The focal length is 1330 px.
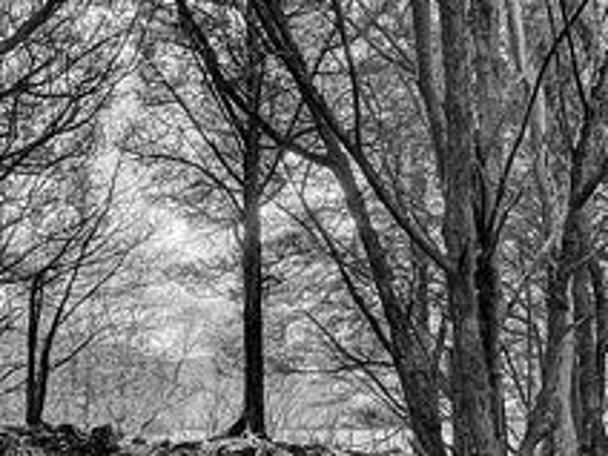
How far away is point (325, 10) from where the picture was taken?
10193 millimetres

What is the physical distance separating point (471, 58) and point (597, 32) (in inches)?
82.1

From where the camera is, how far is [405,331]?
6.87 meters

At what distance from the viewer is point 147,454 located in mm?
12591

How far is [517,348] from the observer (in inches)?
892

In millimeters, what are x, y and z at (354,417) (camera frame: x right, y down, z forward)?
(707, 3152, 23324)

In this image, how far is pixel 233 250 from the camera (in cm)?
1975

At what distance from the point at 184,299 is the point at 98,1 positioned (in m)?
18.6

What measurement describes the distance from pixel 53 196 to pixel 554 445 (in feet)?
24.9

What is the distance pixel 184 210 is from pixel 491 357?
12.5 meters

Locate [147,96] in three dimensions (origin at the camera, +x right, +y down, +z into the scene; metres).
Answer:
(-1.74, -1.48, 15.04)

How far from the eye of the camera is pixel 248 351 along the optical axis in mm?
15391

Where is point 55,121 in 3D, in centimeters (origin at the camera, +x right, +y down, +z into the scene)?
(-205, -90, 1113)

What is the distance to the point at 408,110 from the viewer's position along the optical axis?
15455mm

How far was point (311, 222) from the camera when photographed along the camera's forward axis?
7.36 m

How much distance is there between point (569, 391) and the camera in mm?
8306
